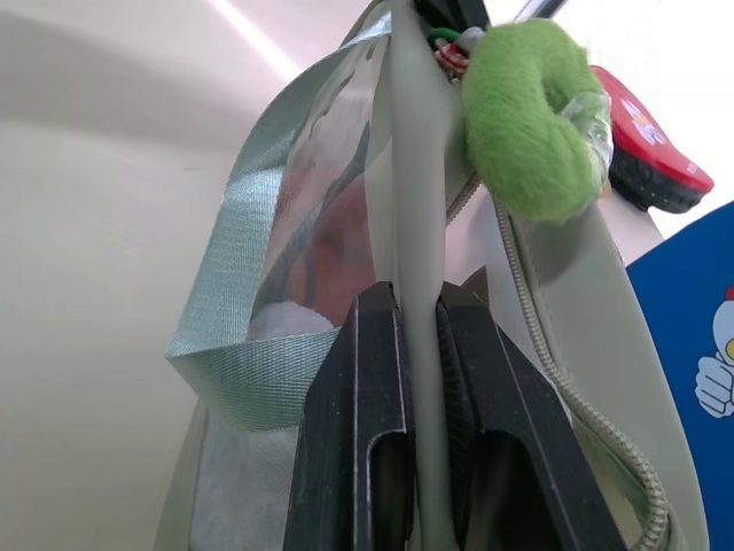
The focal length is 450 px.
[INFO] point <474, 400> distance from lens (centimeters): 6.1
[INFO] nearer to lens (point <434, 324> / point <496, 297>): point <434, 324>
[INFO] point <575, 211> depth estimate (centimeters): 10.5
[INFO] point <502, 132> z-depth (centimeters): 10.3
[INFO] estimated depth of point <492, 282> (centimeters): 11.7
